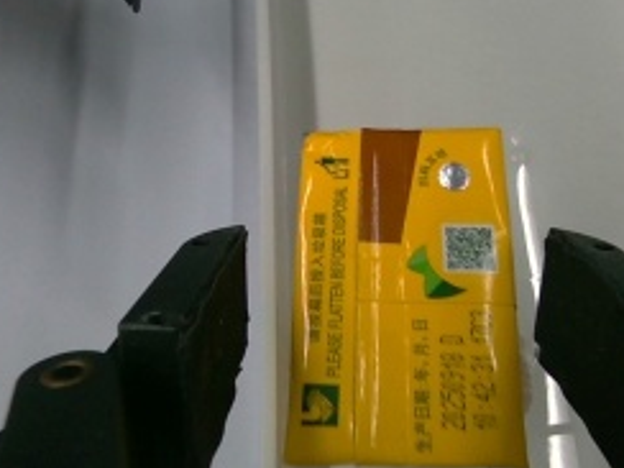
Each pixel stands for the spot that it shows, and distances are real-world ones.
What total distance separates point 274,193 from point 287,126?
4.2cm

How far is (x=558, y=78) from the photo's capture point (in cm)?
24.4

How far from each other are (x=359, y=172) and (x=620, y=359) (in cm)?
5.6

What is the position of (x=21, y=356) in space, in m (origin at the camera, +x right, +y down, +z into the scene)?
(-0.107, 0.046, 0.212)

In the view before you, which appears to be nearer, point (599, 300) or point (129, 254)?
point (599, 300)

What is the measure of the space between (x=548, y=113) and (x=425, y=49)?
62 mm

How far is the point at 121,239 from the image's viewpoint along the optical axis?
0.744ft

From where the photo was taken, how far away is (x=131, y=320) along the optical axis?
0.230ft

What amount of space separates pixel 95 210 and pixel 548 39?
0.21 meters

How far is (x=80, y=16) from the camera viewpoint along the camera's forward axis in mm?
265

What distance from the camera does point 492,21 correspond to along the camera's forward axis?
0.840ft

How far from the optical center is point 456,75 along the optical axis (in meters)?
0.25

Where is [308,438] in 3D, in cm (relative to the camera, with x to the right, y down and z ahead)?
(0.0, 3.4, 9.2)

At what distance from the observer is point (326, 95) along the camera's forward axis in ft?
0.80

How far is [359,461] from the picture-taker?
90 mm

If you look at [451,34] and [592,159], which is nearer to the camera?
[592,159]

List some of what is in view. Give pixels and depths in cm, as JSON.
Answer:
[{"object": "yellow drink carton", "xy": [405, 297], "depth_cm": 9.9}]

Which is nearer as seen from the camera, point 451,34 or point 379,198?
point 379,198
